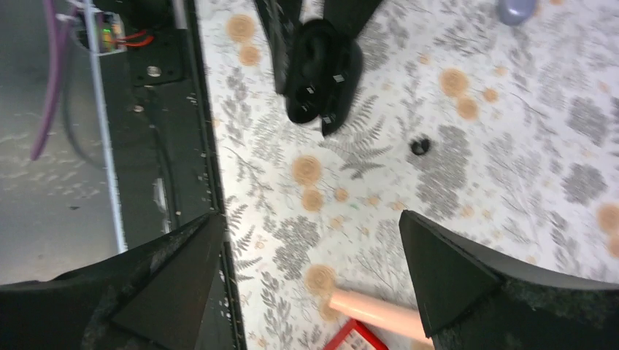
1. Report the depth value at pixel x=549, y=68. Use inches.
The camera is 17.4 inches from pixel x=549, y=68.
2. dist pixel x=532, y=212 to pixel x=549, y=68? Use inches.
I'd say 8.1 inches.
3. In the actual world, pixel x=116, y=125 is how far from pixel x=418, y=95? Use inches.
Roughly 16.2 inches.
